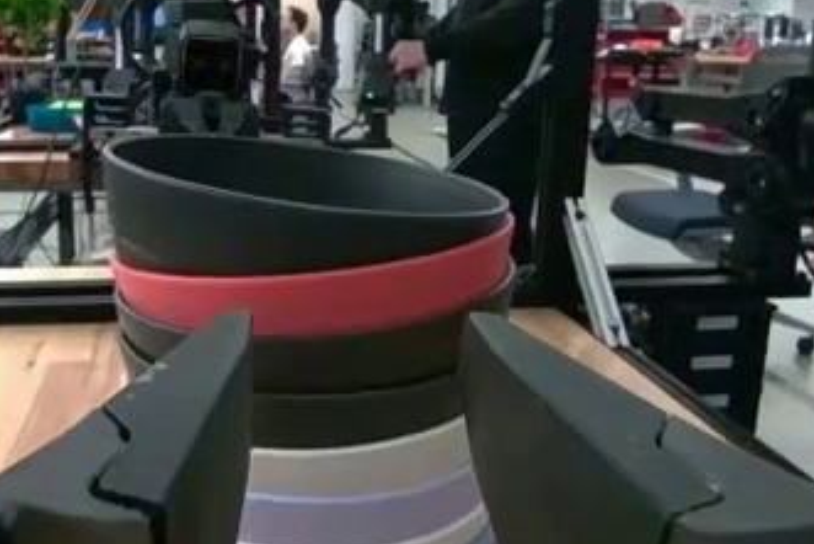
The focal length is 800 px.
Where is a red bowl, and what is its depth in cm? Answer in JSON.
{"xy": [355, 301], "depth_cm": 23.5}
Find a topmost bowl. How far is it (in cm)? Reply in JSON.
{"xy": [229, 208], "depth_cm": 23.3}
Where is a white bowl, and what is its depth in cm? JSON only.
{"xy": [387, 466], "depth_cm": 25.0}
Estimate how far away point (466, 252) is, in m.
0.245
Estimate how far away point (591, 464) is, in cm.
6.8
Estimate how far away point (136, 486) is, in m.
0.062
